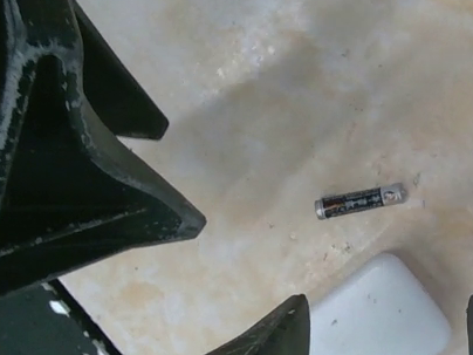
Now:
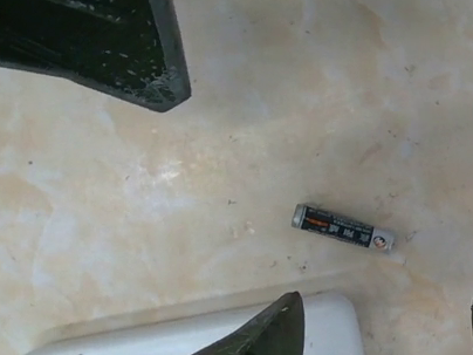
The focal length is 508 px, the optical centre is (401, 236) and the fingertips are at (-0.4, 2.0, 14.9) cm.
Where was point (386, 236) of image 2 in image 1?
[393, 189]
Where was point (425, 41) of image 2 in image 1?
[346, 25]
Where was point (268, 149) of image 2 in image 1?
[276, 172]
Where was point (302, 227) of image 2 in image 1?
[327, 216]
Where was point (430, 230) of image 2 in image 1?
[429, 166]
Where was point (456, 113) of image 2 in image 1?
[398, 63]
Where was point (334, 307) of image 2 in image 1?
[381, 267]
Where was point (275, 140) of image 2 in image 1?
[277, 162]
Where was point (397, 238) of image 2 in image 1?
[404, 187]
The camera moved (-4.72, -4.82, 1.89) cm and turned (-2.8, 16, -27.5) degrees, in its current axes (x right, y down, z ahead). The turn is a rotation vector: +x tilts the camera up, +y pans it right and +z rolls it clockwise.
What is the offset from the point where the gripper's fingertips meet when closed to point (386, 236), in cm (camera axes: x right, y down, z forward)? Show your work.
In image 1: (393, 189)
Lens distortion: small
Corrected for the turn = (393, 189) rotated by (2.8, -16, 27.5) degrees = (282, 130)
Shift in y = 130 - 236 = -106 px
Pixels from centre = 130 - 236 = -106 px
Depth = (focal length * move down - pixels from centre * move ahead) / shift = (508 * (-4.82) - (-106) * 1.89) / (-106) = (-2448.56 - (-200.34)) / (-106) = -2248.22 / (-106) = 21.2 cm
Right of the camera = (x - centre x) * depth / focal length = (386 - 401) * 21.2 / 508 = -0.6 cm
Down from the camera = (y - centre y) * depth / focal length = (236 - 236) * 21.2 / 508 = 0.0 cm
Offset = (right, down, depth) - fingertips = (-0.6, 0.0, 21.2) - (-0.4, 2.0, 14.9) = (-0.2, -2.0, 6.3) cm
If I closed now, would that point be between the fingertips? no
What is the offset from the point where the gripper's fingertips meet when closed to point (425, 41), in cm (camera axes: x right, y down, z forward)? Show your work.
In image 1: (346, 25)
Lens distortion: small
Corrected for the turn = (346, 25) rotated by (2.8, -16, 27.5) degrees = (318, -50)
Shift in x = 318 - 425 = -107 px
Pixels from centre = 318 - 401 = -83 px
Depth = (focal length * move right - pixels from centre * move ahead) / shift = (508 * (-4.72) - (-83) * 1.89) / (-107) = (-2397.76 - (-156.87)) / (-107) = -2240.89 / (-107) = 20.9 cm
Right of the camera = (x - centre x) * depth / focal length = (425 - 401) * 20.9 / 508 = 1.0 cm
Down from the camera = (y - centre y) * depth / focal length = (41 - 236) * 20.9 / 508 = -8.0 cm
Offset = (right, down, depth) - fingertips = (1.0, -8.0, 20.9) - (-0.4, 2.0, 14.9) = (1.4, -10.0, 6.0) cm
If I closed now, would that point be between the fingertips? no
